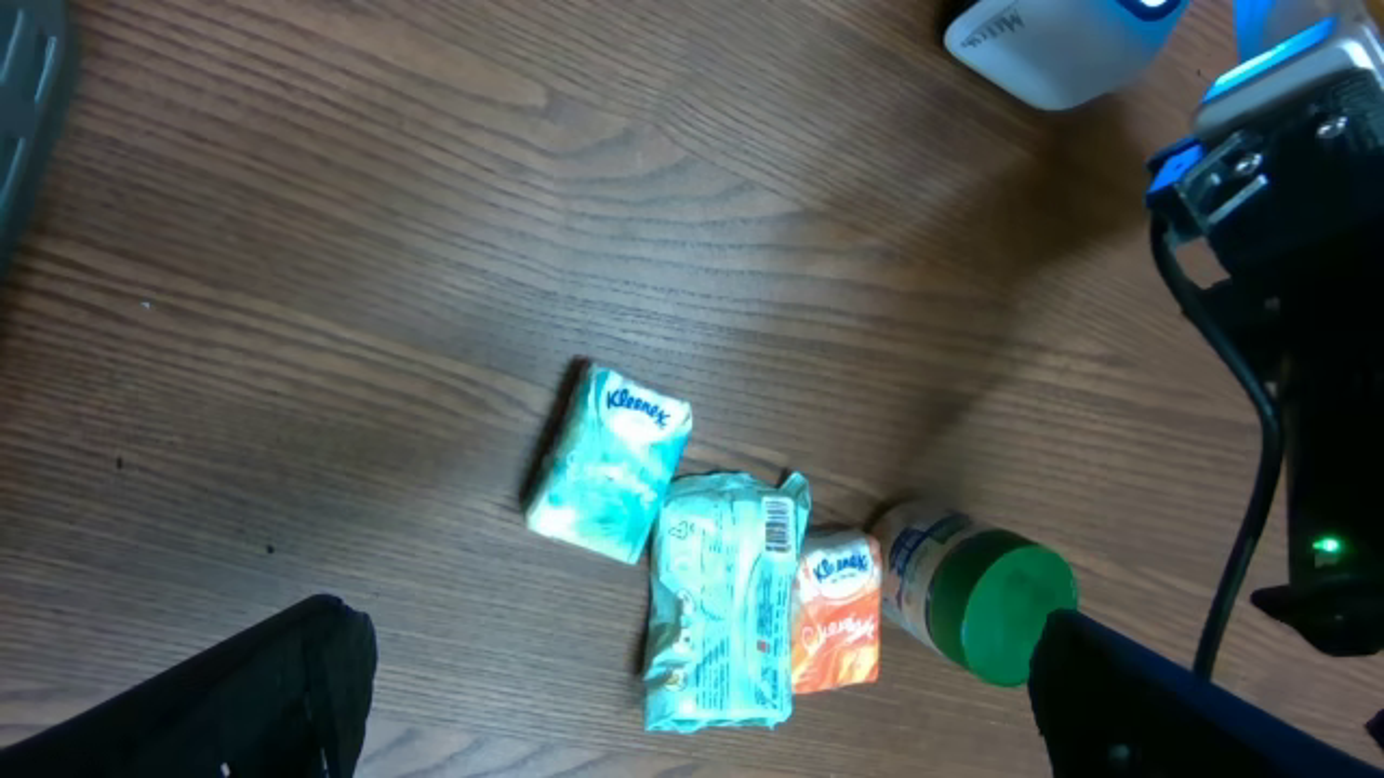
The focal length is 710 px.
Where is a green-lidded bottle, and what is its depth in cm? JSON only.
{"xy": [978, 584], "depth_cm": 30.0}
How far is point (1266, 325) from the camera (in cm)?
24.4
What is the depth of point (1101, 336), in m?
0.419
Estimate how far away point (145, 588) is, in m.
0.270
